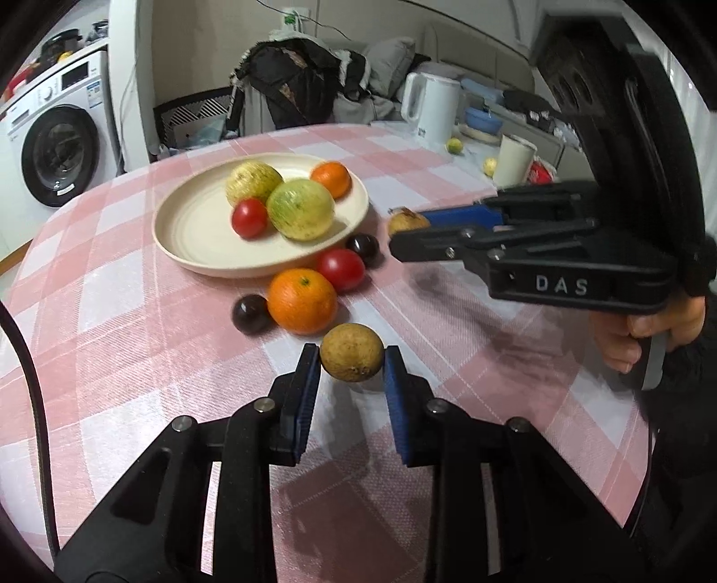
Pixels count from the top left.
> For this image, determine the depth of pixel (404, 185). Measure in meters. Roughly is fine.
About 0.32m
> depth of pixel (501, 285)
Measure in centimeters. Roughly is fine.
About 9cm
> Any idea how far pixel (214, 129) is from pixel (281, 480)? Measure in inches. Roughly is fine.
About 75in
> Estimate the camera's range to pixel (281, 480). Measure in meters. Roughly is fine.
About 0.10m
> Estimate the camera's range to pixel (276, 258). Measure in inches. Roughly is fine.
About 8in
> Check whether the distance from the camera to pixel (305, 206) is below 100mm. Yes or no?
No
